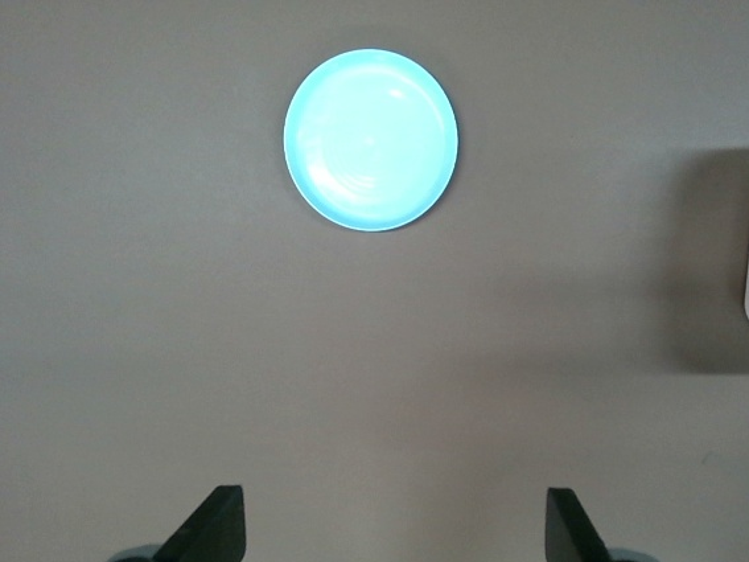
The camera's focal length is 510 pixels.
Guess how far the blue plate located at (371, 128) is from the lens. About 21.9in.
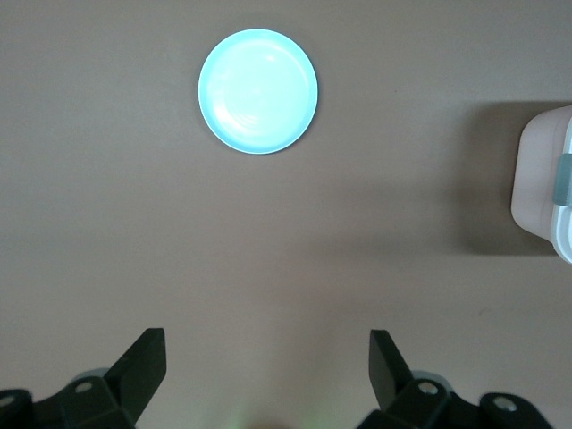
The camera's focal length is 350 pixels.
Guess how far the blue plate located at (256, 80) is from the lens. About 21.5in.
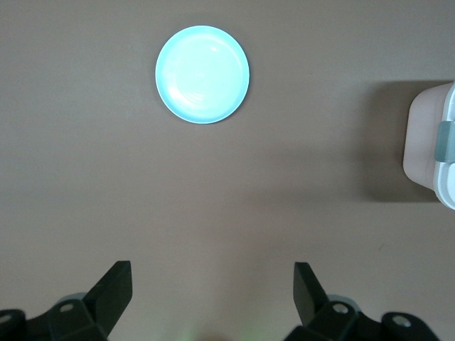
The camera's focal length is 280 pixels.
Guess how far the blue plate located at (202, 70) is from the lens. About 21.8in.
